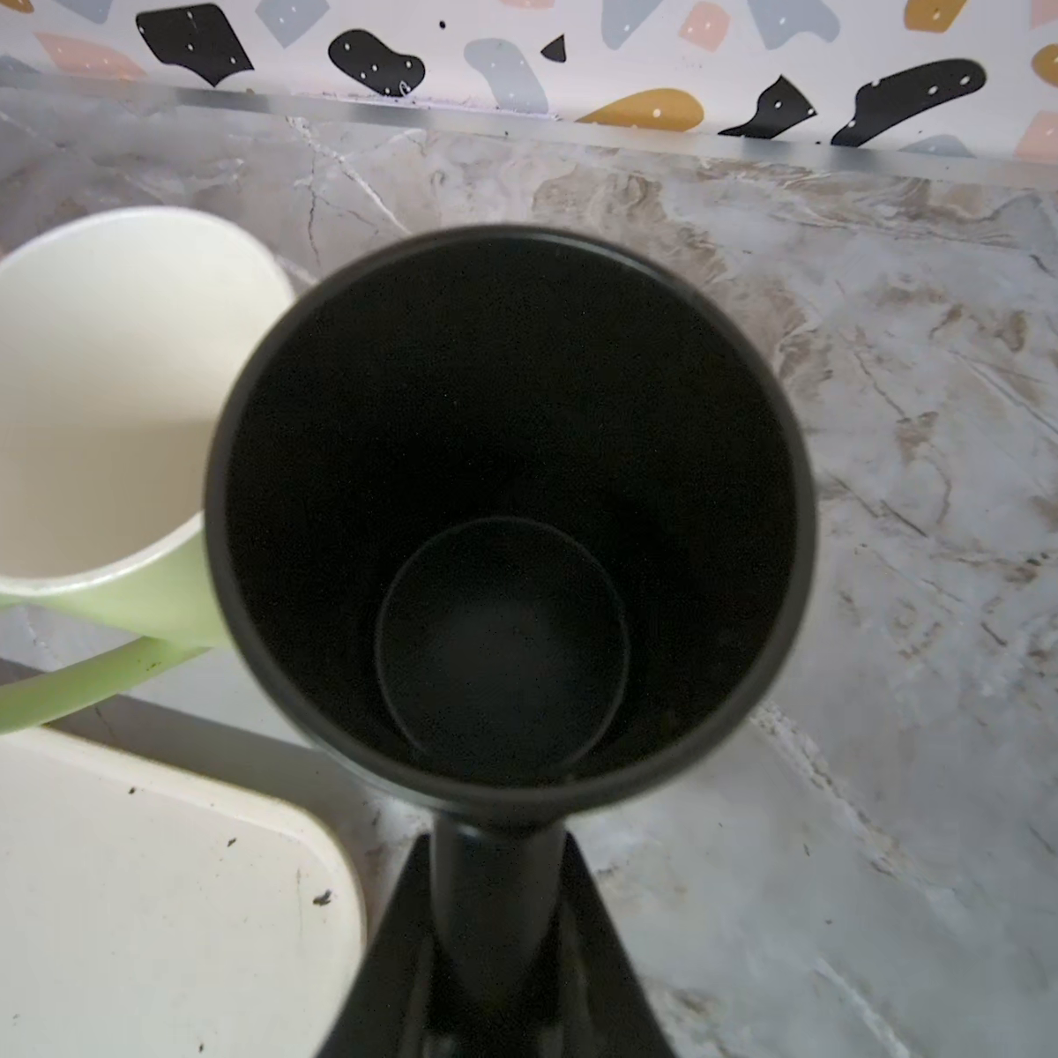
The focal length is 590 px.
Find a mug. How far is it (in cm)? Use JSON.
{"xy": [79, 361], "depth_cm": 14.1}
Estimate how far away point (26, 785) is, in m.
0.189
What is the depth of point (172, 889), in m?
0.176
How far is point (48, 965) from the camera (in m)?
0.172
